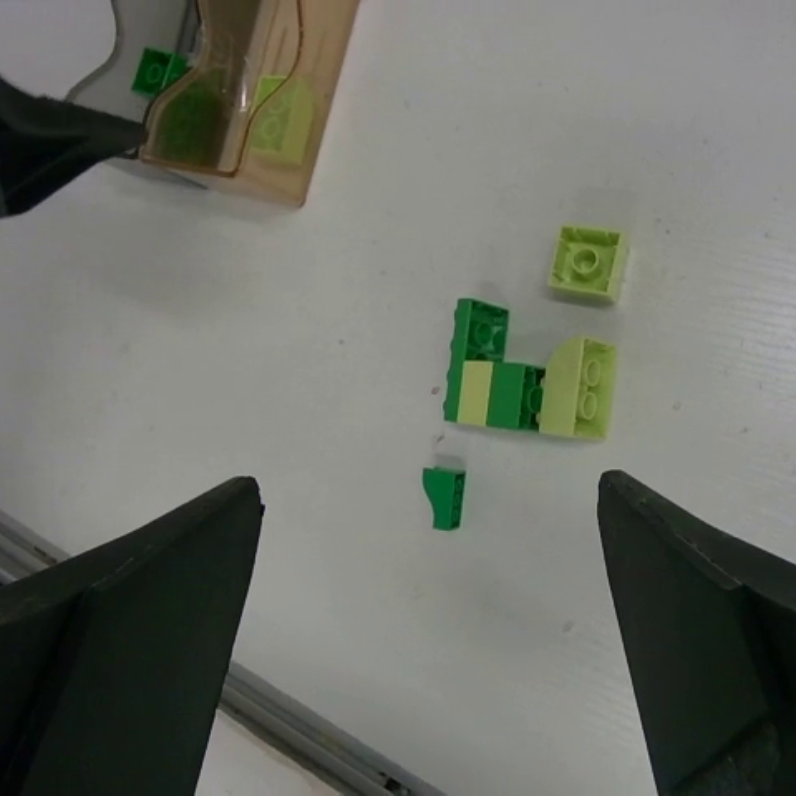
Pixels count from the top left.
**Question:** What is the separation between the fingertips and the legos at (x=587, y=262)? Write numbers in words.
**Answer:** Twenty-one centimetres.

